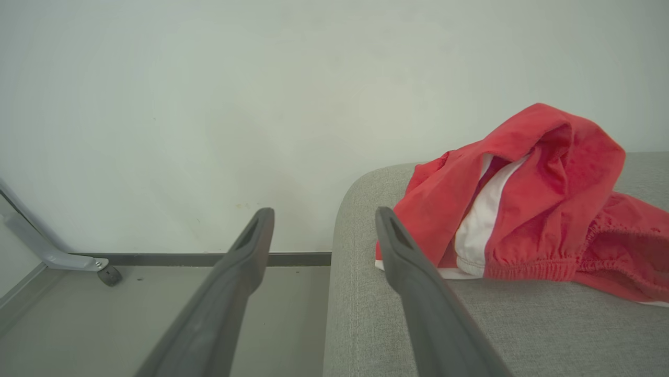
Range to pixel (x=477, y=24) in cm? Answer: roughly 34.9 centimeters
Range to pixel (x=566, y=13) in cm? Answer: roughly 32.7 centimeters
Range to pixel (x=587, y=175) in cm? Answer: roughly 16.7 centimeters
